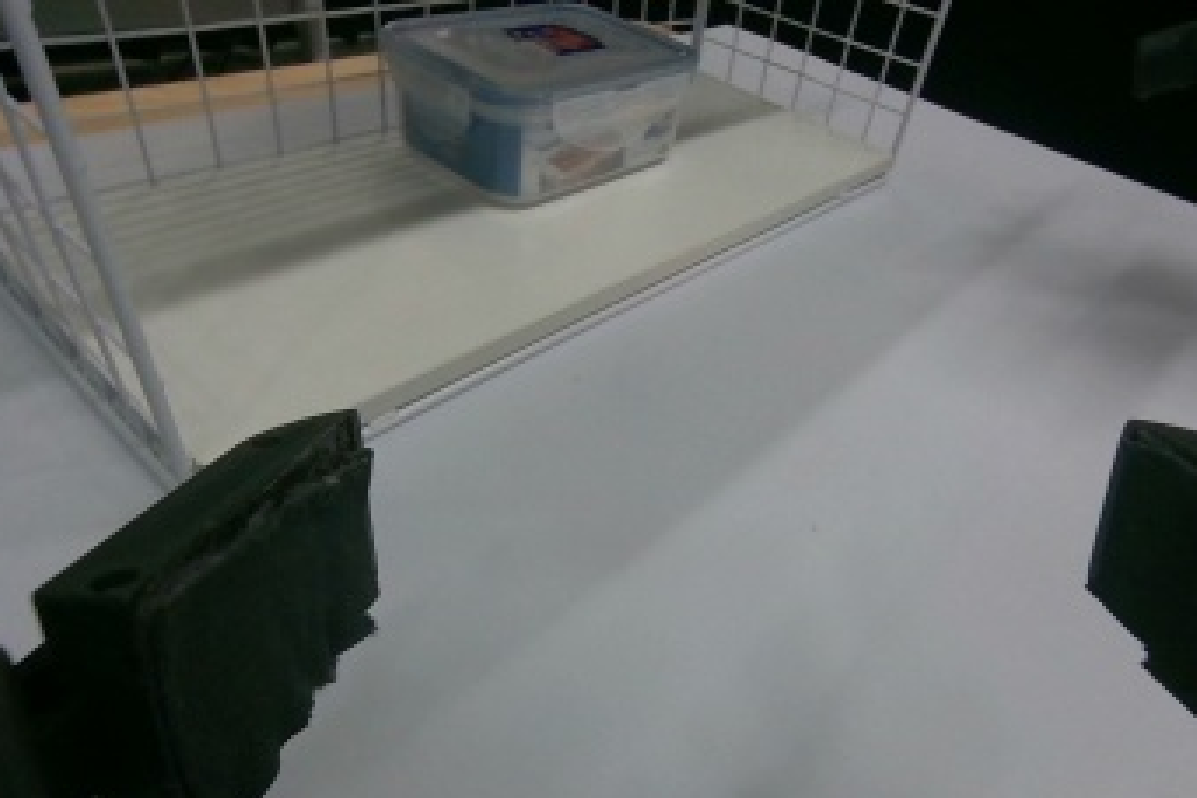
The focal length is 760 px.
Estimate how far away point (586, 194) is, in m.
0.34
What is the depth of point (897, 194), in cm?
43.5
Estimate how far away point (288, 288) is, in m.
0.26
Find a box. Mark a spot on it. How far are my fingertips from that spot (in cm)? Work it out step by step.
Where the fingertips would meet: at (726, 470), depth ≈ 11.4 cm
Box: at (540, 85), depth ≈ 29.5 cm
Forward = object depth − fingertip depth = 29.5 − 11.4 = 18.1 cm
Right of the fingertips ≈ -5.7 cm
Down from the fingertips ≈ -13.8 cm
Distance = √(forward² + right² + down²) = √(18.1² + (-5.7)² + (-13.8)²) = 23.5 cm
